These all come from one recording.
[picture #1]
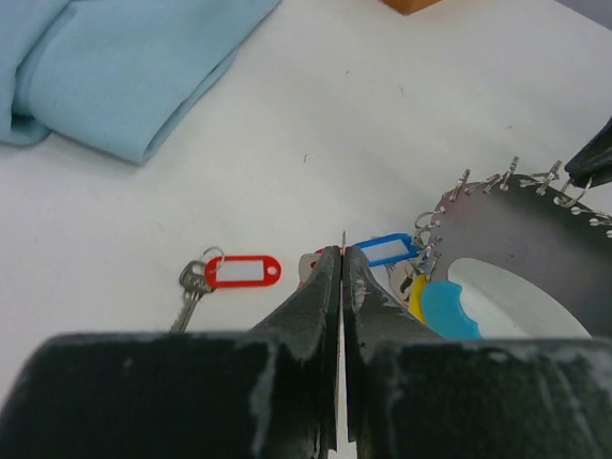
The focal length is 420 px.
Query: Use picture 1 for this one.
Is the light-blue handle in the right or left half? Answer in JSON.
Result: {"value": "right"}
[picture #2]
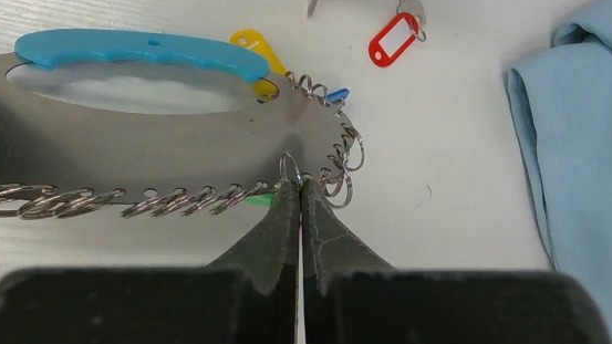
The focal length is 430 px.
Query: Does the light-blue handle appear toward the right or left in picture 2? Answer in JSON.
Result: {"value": "left"}
